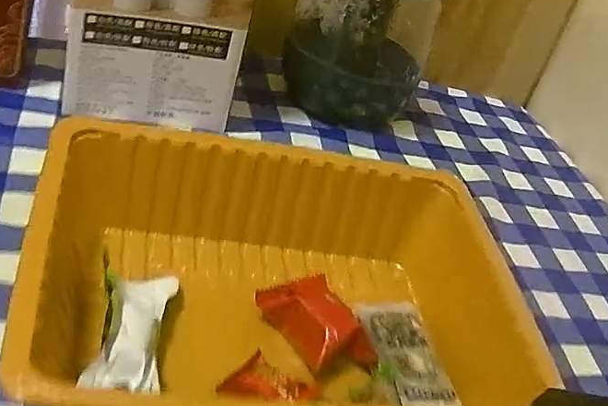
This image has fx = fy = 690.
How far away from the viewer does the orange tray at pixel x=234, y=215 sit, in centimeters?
43.9 cm.
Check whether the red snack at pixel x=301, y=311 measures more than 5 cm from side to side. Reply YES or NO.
NO.
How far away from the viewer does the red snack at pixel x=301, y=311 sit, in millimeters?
The depth is 382 mm.
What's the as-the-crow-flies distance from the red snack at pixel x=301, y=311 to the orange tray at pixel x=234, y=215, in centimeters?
Straight line: 9.1 cm.
